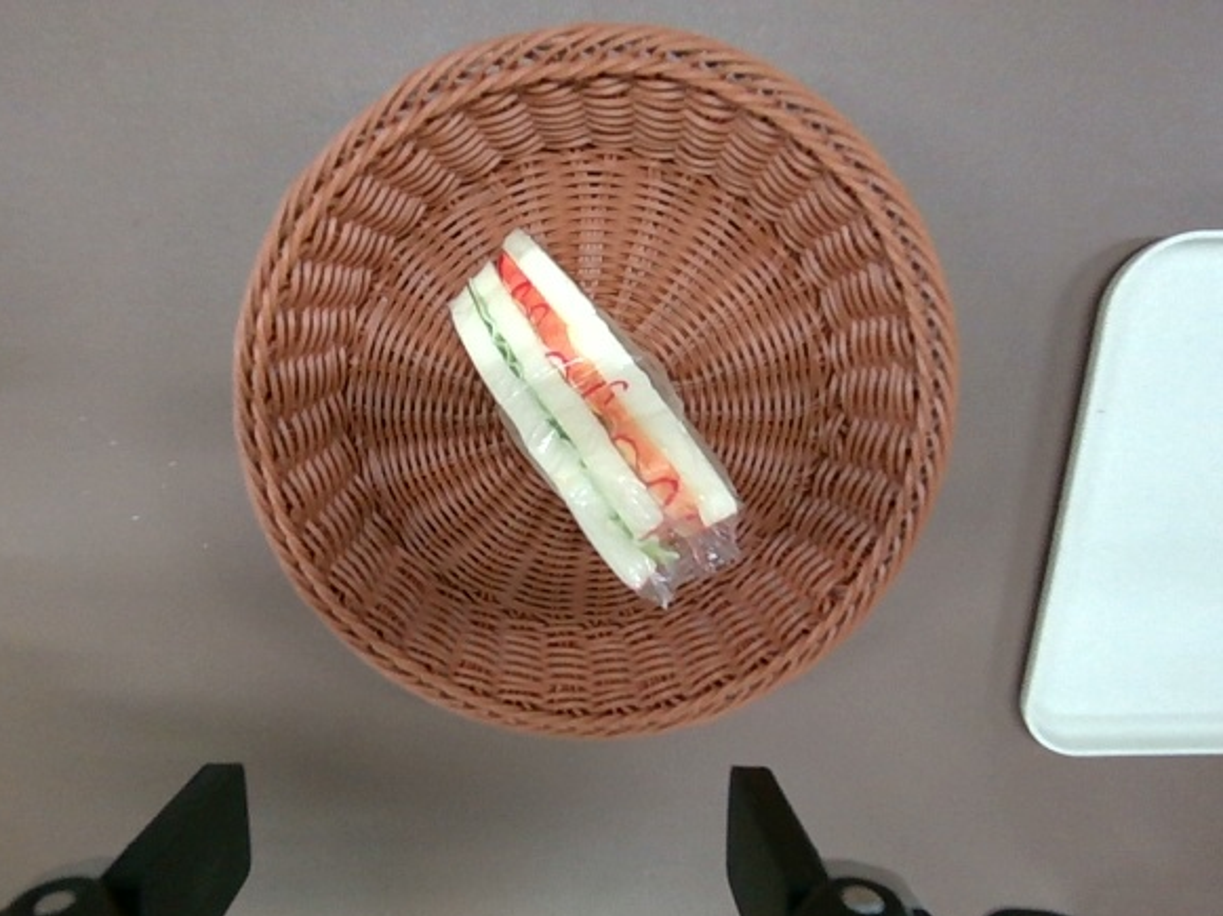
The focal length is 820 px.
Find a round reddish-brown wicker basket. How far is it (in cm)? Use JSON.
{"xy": [342, 529], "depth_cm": 37.1}
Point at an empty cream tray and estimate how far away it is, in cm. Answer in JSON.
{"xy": [1139, 529], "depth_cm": 40.3}
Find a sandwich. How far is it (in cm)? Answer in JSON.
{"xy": [592, 430], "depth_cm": 28.5}
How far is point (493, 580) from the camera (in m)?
0.401
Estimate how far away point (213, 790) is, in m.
0.134
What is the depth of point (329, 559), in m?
0.363
